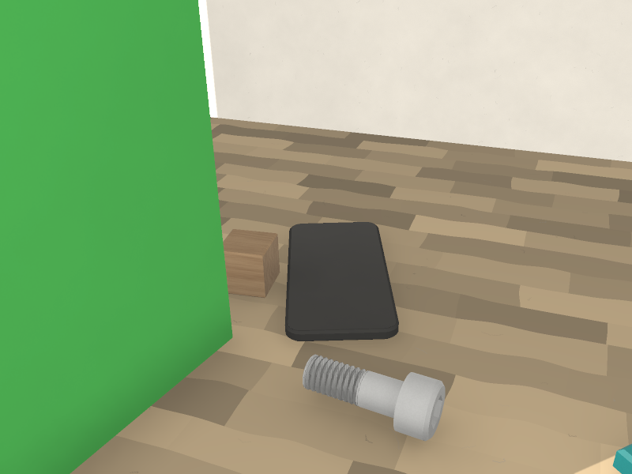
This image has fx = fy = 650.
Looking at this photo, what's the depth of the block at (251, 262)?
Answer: 437 millimeters
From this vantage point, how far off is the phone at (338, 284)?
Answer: 448 millimeters
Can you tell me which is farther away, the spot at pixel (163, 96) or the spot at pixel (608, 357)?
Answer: the spot at pixel (608, 357)
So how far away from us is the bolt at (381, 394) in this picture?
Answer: 330 millimeters
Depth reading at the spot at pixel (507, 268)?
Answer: 476 millimeters
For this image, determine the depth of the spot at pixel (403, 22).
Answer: 738 millimeters
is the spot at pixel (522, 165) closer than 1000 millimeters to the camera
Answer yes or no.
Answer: yes
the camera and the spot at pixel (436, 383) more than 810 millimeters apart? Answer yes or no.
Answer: no
